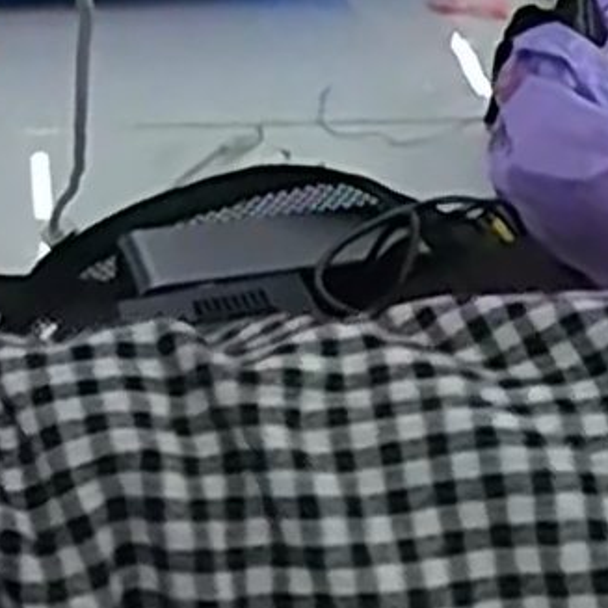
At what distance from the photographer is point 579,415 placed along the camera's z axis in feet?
0.95

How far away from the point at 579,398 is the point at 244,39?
68.1 cm

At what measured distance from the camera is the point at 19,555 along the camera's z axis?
27.7cm

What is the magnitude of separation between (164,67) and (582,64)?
0.36 metres

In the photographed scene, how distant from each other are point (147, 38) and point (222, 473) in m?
0.66

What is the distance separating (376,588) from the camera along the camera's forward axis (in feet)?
0.90

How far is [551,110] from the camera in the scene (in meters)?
0.61

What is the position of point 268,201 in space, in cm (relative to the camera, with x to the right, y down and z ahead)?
(-1.6, -4.6, 60.4)

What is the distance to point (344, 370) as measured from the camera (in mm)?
296

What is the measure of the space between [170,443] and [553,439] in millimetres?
80

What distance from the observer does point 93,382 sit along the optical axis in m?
0.29

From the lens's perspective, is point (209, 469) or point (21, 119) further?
point (21, 119)

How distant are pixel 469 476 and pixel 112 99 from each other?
696 mm

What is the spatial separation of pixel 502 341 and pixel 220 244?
29.3 centimetres

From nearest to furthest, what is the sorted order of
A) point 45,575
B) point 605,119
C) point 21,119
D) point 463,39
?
1. point 45,575
2. point 605,119
3. point 21,119
4. point 463,39

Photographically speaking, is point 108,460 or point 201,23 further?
point 201,23

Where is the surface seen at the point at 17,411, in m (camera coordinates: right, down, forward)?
(-0.061, 0.023, 0.284)

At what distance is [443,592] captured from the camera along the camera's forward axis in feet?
0.91

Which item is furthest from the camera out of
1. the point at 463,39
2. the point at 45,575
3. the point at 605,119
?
the point at 463,39

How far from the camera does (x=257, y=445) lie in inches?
11.05

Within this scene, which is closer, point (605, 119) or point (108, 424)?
point (108, 424)

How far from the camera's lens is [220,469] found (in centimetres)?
28.7

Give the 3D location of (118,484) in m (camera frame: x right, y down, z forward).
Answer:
(-0.039, 0.037, 0.280)
